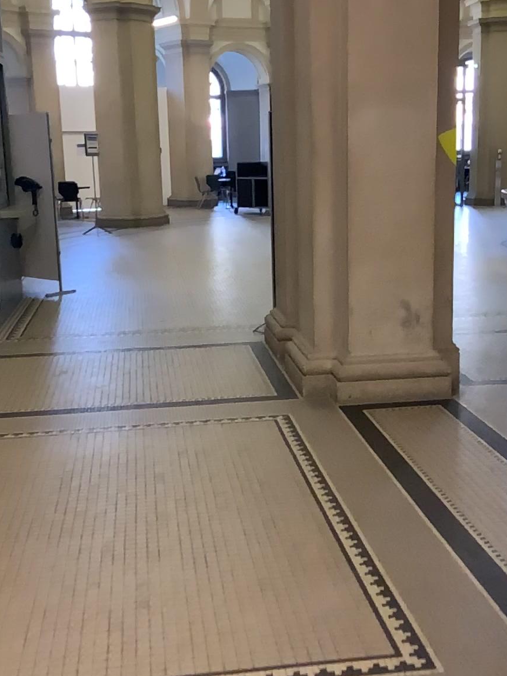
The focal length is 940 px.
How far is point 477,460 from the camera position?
4547 mm

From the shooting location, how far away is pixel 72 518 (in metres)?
3.99

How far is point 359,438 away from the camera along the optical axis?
4.92m

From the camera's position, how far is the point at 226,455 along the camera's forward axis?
184 inches

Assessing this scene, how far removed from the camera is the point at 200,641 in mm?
2974

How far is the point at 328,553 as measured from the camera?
3576 millimetres

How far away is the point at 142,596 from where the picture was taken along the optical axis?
327 cm
